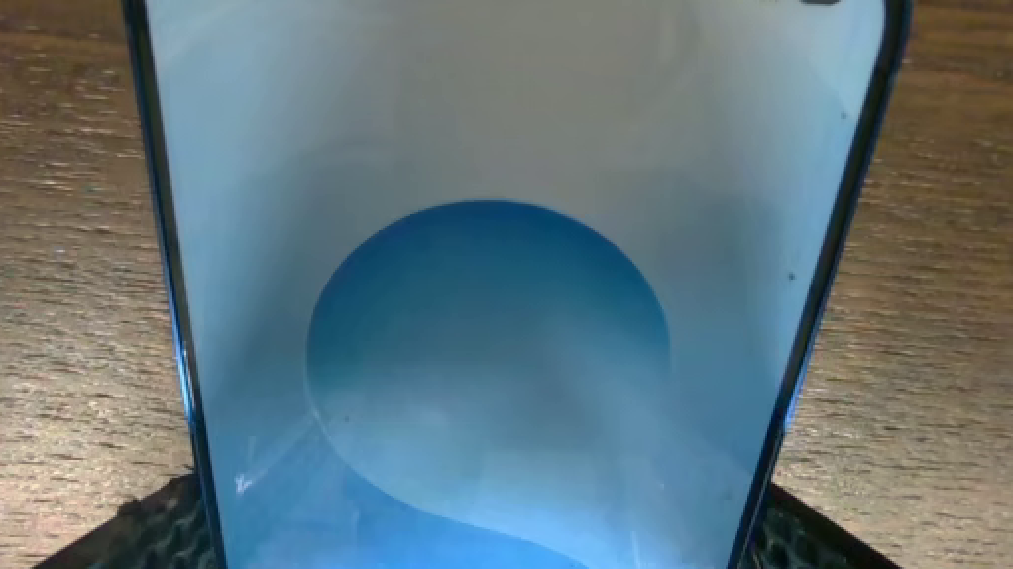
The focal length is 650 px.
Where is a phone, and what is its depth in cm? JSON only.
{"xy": [510, 135], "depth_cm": 6.5}
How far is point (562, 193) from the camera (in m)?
0.07
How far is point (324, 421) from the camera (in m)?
0.08
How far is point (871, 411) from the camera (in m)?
0.09
